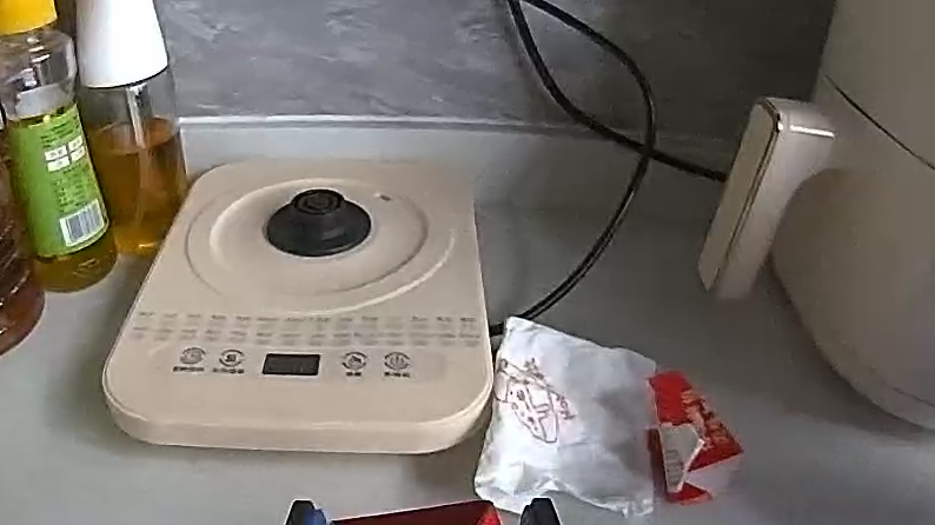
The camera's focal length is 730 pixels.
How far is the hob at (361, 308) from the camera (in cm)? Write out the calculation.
True size ~ 16.7 cm
Endpoints: (135, 299), (485, 313)
Apparent size = sqrt((485 - 135)**2 + (313 - 299)**2) = 350 px
Distance = focal length * true size / apparent size = 730 * 16.7 / 350 = 34.8 cm
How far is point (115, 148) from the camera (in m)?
0.370
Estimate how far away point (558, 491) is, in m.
0.284
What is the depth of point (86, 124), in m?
0.359
